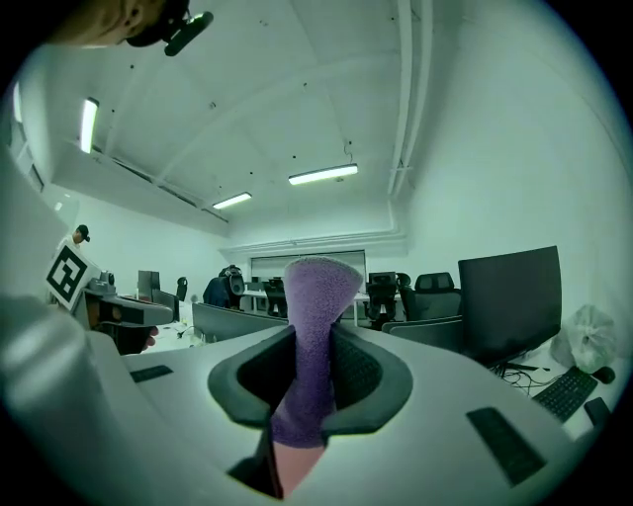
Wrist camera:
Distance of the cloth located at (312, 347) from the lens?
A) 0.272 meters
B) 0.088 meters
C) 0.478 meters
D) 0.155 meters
B

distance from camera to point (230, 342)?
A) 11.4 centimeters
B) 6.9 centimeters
B

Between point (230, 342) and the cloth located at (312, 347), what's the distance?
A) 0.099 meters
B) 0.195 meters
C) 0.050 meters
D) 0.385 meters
C

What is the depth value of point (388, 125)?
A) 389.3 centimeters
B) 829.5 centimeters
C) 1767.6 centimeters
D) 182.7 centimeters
D

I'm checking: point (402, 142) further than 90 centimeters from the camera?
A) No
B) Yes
B

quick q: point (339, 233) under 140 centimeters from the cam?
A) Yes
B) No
B

